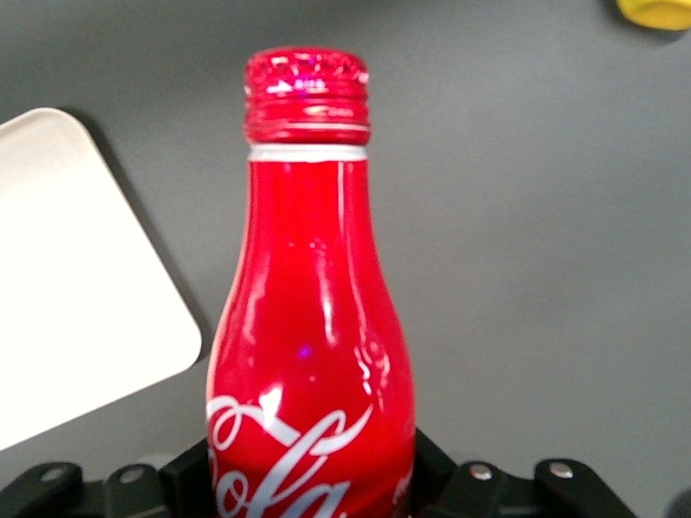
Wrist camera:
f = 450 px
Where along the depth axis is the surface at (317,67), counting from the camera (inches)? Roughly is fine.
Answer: 4 in.
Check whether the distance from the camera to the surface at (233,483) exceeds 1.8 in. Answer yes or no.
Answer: yes
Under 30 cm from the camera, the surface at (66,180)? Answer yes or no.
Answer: no
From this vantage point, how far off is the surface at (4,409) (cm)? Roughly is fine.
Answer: Depth: 45 cm.
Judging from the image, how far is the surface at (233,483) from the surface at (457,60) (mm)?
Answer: Straight line: 401 mm.
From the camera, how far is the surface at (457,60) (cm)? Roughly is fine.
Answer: Its depth is about 40 cm.
